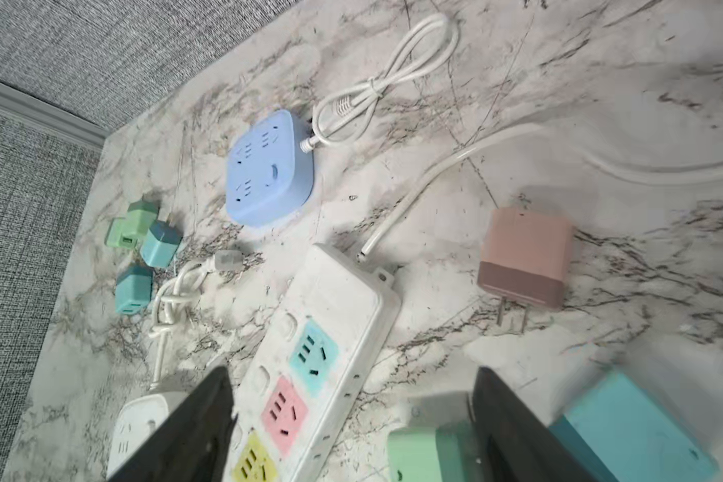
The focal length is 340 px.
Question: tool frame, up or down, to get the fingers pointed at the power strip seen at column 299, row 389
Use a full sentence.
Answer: To aim directly at the power strip seen at column 299, row 389, the end effector must shift, in its own frame, down.

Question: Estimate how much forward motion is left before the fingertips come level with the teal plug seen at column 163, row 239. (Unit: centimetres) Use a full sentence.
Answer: The fingertips would come level with the teal plug seen at column 163, row 239 after a forward move of 29.0cm.

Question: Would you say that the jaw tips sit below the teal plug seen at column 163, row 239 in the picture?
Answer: Yes.

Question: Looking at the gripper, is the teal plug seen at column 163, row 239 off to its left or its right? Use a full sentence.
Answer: From the hand's current position, the teal plug seen at column 163, row 239 is to the left.

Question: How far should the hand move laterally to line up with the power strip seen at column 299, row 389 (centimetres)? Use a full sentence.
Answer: Taken left-right from the claw, the power strip seen at column 299, row 389 is located 4.0cm to the left.

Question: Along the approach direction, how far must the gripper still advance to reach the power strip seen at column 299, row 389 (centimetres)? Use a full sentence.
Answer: Counting only the direction the gripper points, the power strip seen at column 299, row 389 is ahead of the jaw tips by 8.9cm.

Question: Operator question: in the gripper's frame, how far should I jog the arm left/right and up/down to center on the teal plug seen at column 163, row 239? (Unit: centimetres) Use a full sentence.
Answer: In the end effector's frame, pointing the fingers straight at the teal plug seen at column 163, row 239 calls for a shift of 24.2cm to the left and 14.5cm down.

